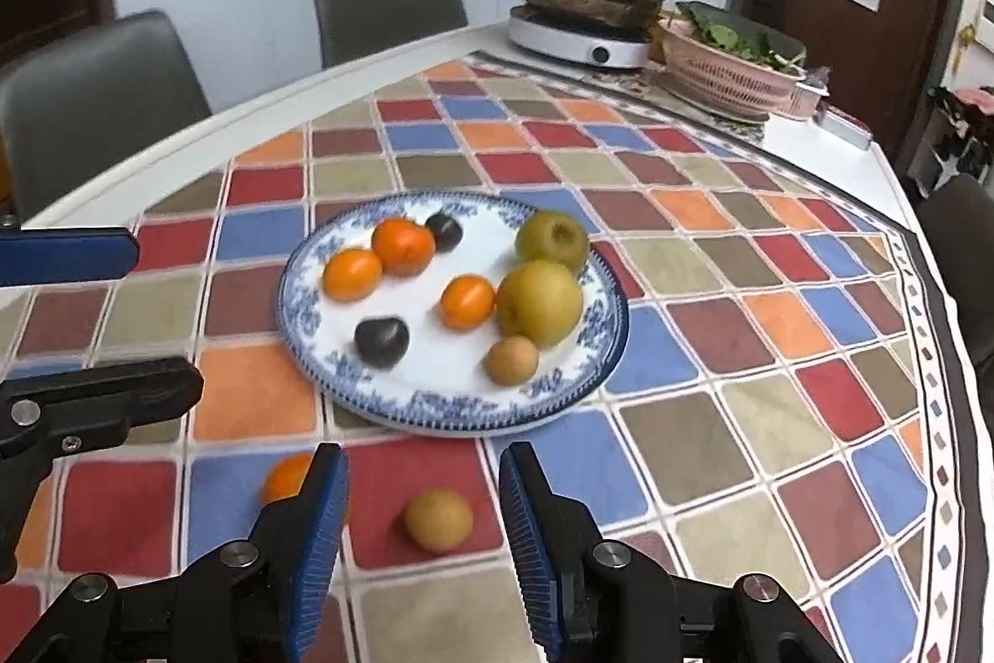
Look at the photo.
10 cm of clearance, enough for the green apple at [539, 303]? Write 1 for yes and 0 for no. 1
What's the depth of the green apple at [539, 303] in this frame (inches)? It's about 10.7 in away.
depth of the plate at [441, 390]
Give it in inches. The depth is 10.6 in.
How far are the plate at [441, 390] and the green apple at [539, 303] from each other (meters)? They're about 0.069 m apart.
